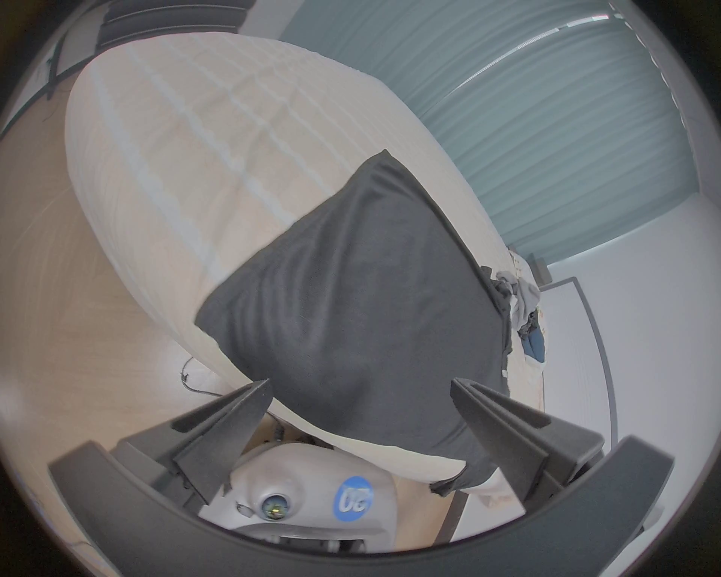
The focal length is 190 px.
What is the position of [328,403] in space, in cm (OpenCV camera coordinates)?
(-2.4, 8.9, 13.6)

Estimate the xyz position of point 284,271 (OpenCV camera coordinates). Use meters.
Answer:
(-0.057, -0.013, 0.144)

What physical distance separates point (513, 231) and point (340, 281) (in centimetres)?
191.2

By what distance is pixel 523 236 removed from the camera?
1.386 m

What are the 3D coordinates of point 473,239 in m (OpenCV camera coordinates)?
(0.359, -0.152, 0.550)

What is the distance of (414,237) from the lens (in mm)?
287

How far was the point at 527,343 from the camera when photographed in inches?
25.35

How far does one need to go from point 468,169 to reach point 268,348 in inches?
69.13

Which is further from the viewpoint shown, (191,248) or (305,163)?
(305,163)

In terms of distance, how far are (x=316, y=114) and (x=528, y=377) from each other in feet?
3.525

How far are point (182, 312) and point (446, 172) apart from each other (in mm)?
880

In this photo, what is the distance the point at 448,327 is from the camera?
0.275 m

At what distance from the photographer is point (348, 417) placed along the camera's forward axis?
0.464 ft

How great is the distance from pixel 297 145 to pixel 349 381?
10.59 inches

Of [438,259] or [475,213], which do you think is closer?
[438,259]

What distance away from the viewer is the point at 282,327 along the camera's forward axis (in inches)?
5.15

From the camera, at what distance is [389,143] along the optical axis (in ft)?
1.280

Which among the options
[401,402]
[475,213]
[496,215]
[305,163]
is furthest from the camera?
[496,215]

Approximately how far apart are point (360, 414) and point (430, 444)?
0.393ft

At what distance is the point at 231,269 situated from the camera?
0.412 ft

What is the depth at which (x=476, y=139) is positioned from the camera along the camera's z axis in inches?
42.77

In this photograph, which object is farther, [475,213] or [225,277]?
[475,213]

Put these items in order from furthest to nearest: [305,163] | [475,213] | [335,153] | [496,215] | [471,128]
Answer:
[496,215] → [471,128] → [475,213] → [335,153] → [305,163]
